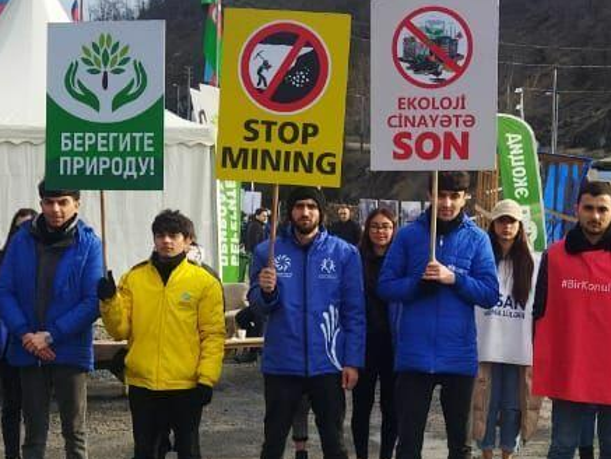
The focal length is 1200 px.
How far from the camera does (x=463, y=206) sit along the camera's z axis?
22.9 ft

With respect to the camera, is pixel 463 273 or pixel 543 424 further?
pixel 543 424

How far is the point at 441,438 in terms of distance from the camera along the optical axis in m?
10.0

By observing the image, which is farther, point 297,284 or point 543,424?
point 543,424

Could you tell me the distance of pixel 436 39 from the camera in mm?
7028

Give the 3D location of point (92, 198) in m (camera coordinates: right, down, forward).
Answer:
(-2.80, -0.41, 15.85)

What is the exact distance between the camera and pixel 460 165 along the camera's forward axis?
6.94m

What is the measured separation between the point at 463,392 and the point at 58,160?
9.02ft

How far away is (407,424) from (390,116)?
1805mm

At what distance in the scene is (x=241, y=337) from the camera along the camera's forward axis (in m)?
12.3

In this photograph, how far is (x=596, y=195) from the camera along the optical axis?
6.56 m

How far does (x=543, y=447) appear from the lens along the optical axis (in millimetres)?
9596

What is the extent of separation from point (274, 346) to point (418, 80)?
1764mm

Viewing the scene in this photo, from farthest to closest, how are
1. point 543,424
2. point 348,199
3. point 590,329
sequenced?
point 348,199 > point 543,424 > point 590,329

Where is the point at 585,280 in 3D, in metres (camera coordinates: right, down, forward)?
(1.51, 0.28, 6.49)

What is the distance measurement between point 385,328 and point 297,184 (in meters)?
1.74

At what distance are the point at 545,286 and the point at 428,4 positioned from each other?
175 centimetres

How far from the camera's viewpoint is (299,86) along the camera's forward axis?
7.02m

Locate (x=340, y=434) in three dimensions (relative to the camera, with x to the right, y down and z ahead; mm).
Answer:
(194, 1135, 6635)

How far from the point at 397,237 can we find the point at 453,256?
0.34m

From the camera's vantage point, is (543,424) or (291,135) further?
(543,424)

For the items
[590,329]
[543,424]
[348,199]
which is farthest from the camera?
[348,199]

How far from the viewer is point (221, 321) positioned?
668cm
